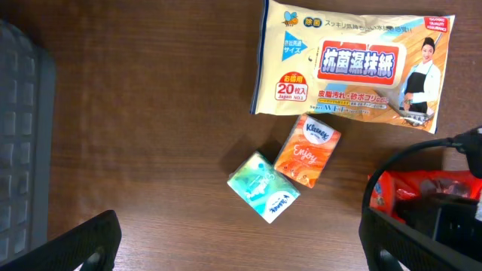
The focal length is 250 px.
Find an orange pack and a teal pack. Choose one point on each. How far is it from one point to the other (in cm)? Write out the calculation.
Orange pack: at (310, 144), depth ≈ 28.8 cm
Teal pack: at (260, 184), depth ≈ 29.3 cm
Gap across the image ≈ 7.7 cm
Depth gap = 29.3 − 28.8 = 0.5 cm
Total distance = √(gap across the image² + depth gap²) = √(7.7² + 0.5²) = 7.7 cm
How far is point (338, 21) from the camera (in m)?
0.27
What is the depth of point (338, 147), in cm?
31.1
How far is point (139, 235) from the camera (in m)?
0.34
